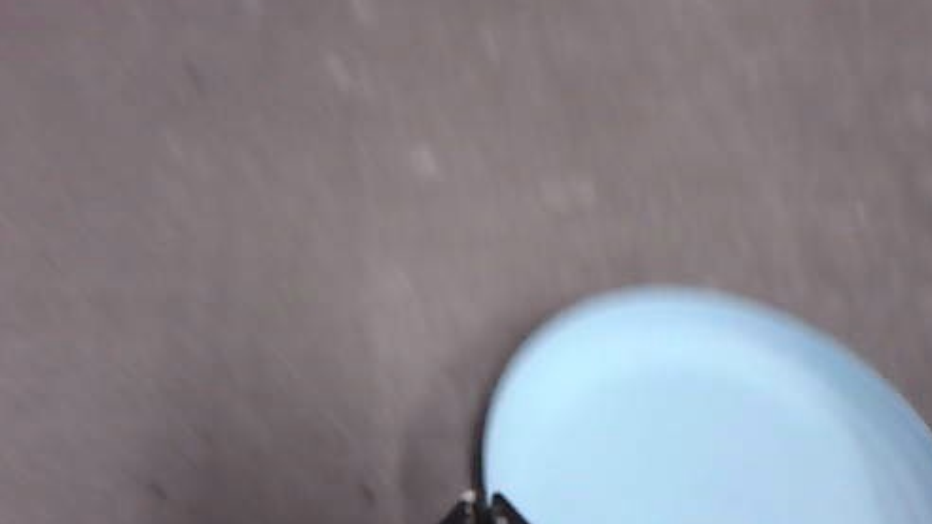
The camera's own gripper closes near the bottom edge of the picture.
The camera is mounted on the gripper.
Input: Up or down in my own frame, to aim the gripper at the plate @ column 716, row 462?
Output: down
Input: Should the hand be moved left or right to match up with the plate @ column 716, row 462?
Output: right
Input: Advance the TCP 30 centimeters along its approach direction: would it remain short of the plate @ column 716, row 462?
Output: no
